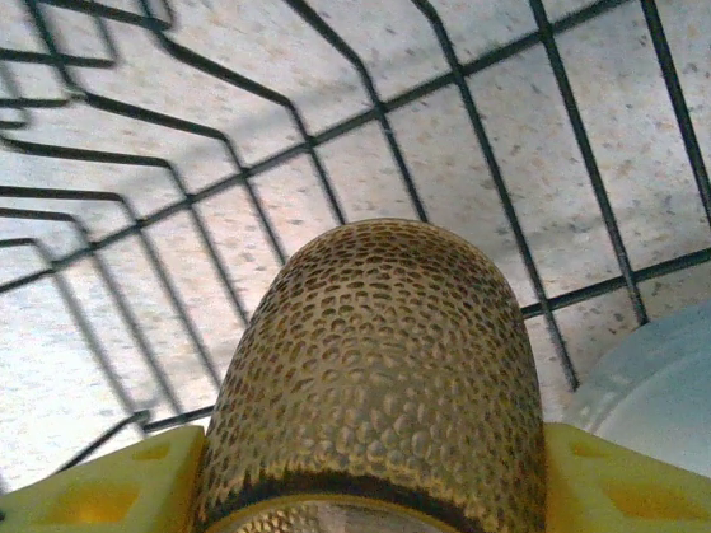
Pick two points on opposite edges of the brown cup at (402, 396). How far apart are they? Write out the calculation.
Actual span ≈ 5.8 cm
Endpoints: (219, 396), (538, 396)
Span in pixels = 538 - 219 = 319 px
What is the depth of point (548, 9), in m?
0.154
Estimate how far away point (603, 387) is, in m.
0.138
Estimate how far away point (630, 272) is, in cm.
14.5
